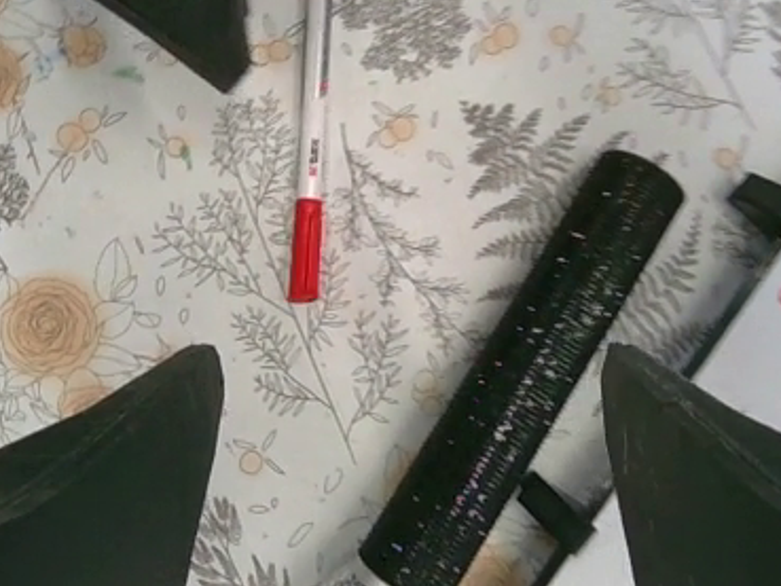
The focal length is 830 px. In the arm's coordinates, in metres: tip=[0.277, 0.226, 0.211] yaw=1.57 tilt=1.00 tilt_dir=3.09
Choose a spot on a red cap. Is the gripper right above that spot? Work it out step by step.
Red cap: pixel (307, 231)
Where the gripper would land: (380, 361)
Error right in the picture ≈ -0.030 m
Error up in the picture ≈ 0.052 m
Picture right, in the arm's axes = (cos(yaw), sin(yaw)) = (cos(1.57), sin(1.57)) = (0.001, 1.000)
Picture up, in the arm's axes = (-sin(yaw), cos(yaw)) = (-1.000, 0.001)
Move = error right × picture right + error up × picture up = -0.030 × (0.001, 1.000) + 0.052 × (-1.000, 0.001) = (-0.052, -0.030) m
New position = tip + move = (0.277, 0.226) + (-0.052, -0.030) = (0.225, 0.196) m
Length of the move = √((-0.052)² + (-0.030)²) = 0.060 m
Lined up (within 0.02 m)? 0.060 ≥ 0.02, so no
